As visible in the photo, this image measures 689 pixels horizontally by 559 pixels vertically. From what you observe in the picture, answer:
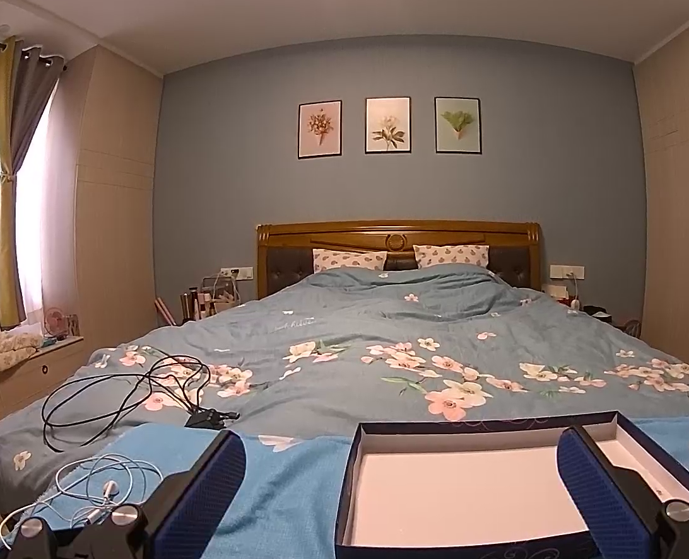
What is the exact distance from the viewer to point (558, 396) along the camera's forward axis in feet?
2.11

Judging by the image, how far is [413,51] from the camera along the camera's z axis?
2338mm

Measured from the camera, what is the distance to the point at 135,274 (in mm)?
2602

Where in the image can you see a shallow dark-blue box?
(462,558)

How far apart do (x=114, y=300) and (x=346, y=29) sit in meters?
2.42

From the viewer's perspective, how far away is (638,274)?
215.5 cm

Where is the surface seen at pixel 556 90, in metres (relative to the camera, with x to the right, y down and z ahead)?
(1.390, -1.365, 2.170)

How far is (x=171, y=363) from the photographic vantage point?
39.17 inches

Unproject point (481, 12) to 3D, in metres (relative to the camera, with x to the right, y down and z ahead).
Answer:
(0.778, -1.736, 1.928)

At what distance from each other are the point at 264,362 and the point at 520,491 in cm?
80.5

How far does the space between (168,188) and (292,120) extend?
3.574 ft

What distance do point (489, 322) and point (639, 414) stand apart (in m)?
0.83

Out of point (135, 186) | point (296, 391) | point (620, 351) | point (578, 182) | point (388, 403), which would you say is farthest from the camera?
point (135, 186)

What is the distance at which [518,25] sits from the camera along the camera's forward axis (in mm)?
2002

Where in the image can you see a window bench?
(7,395)

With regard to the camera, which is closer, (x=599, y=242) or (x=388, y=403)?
(x=388, y=403)

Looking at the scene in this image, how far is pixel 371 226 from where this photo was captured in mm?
2418

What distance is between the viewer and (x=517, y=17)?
75.27 inches

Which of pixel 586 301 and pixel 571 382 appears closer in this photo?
pixel 571 382
